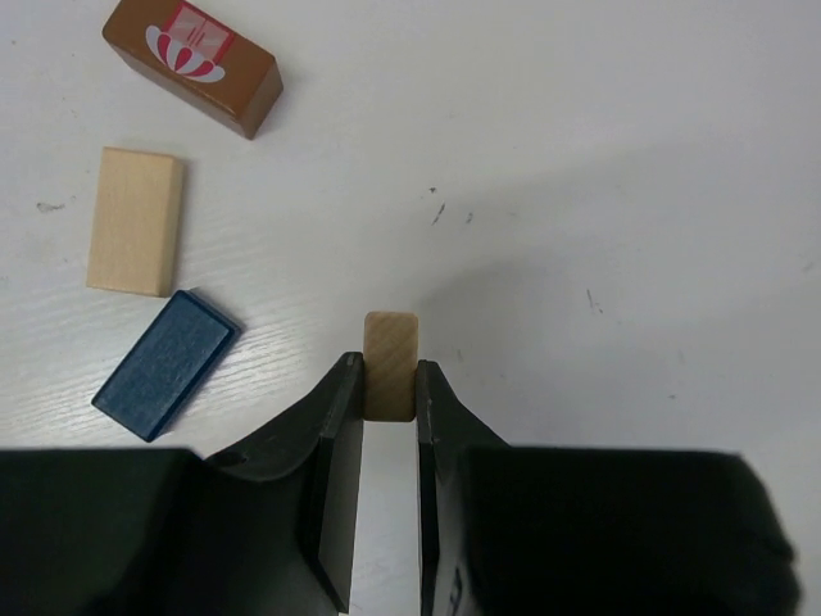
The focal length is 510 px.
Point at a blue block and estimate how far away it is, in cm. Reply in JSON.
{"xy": [189, 336], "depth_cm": 21.0}
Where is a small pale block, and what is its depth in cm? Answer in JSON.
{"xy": [132, 253], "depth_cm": 20.7}
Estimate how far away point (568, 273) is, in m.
0.244
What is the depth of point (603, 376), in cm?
24.6
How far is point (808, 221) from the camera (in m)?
0.259
